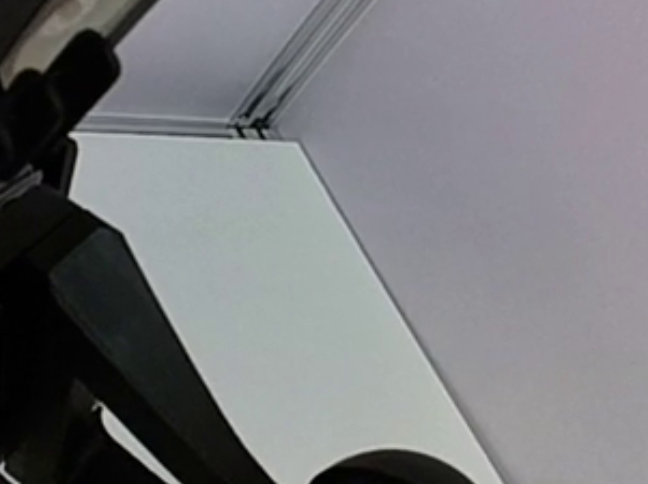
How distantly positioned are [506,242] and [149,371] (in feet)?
1.872

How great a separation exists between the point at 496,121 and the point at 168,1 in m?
0.318

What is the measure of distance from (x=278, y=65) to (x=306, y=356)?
1.119 feet

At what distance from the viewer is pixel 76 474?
0.137 meters

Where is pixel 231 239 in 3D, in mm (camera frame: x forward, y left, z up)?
(654, 82, 2)

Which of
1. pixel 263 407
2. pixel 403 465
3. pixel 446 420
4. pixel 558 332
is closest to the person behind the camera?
pixel 403 465

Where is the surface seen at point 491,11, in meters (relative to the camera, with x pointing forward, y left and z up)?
(0.637, -0.152, 0.210)

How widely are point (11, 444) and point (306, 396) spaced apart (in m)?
0.469

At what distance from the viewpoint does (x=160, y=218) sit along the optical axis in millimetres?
618

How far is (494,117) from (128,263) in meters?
0.570

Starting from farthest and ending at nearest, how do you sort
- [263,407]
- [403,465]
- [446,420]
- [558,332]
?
[446,420] → [558,332] → [263,407] → [403,465]

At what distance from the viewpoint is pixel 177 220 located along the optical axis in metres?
0.628

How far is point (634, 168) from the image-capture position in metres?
0.561

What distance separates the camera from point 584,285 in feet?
1.971

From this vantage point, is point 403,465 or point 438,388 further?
point 438,388

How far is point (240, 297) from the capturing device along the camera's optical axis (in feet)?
2.021

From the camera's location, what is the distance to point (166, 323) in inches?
4.69

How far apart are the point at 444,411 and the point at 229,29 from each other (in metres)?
0.429

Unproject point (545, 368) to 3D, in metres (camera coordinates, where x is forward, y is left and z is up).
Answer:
(0.631, -0.197, -0.115)

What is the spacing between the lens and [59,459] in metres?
0.132

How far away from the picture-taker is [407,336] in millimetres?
715

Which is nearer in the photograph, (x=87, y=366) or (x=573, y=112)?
(x=87, y=366)
